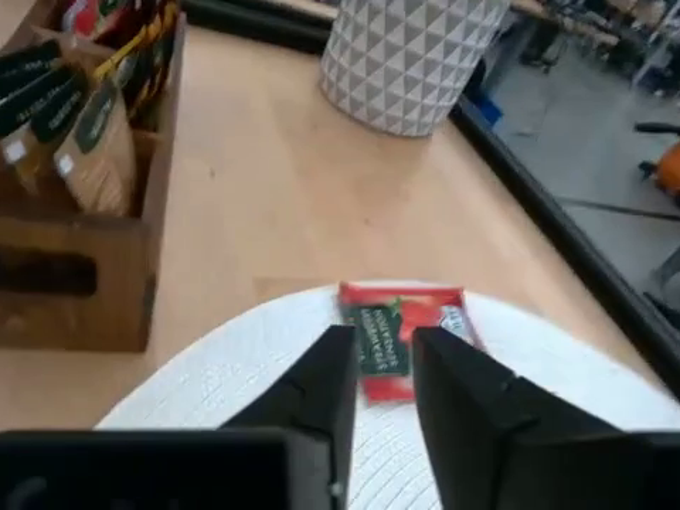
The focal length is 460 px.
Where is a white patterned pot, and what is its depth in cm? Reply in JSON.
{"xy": [408, 57], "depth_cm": 35.2}
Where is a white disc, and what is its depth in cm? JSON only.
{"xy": [238, 383], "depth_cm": 18.2}
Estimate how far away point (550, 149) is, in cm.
303.8
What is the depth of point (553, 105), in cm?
381.5
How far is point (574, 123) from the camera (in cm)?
368.4
